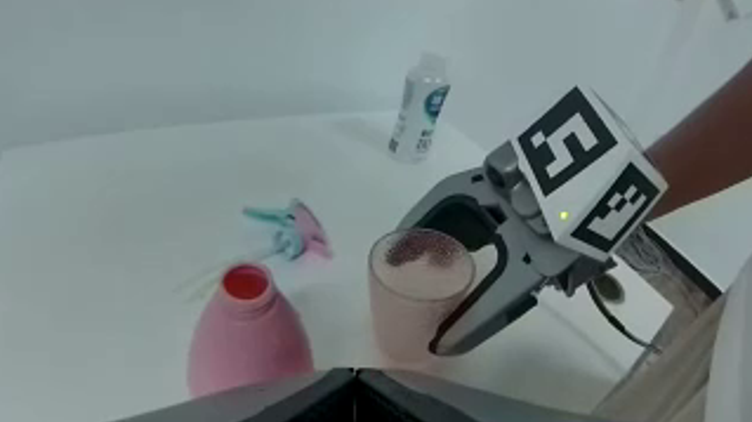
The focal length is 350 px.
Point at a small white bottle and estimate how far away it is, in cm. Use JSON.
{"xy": [427, 86], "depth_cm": 50.0}
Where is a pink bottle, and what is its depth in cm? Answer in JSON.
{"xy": [248, 333], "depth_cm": 15.4}
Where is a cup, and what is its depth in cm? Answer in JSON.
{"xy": [423, 272], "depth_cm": 28.8}
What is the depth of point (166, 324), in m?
0.280
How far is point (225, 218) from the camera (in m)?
0.397
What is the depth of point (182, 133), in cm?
52.5
